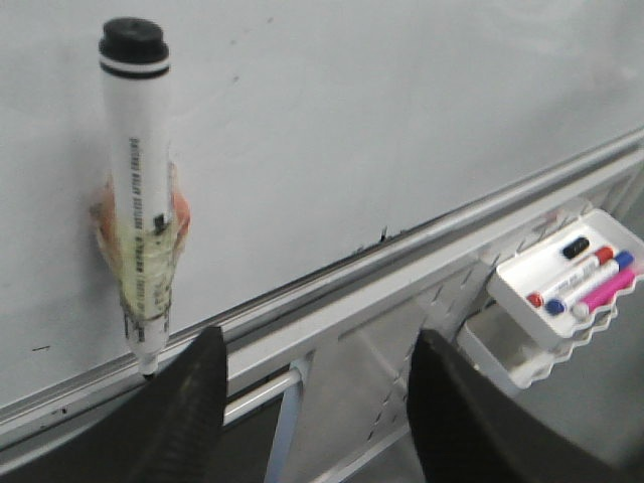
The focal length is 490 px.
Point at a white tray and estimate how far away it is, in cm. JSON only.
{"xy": [519, 276], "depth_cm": 49.9}
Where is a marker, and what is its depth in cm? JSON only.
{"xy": [587, 266], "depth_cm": 53.2}
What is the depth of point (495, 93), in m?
0.264
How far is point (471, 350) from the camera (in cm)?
54.0
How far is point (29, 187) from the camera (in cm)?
14.1
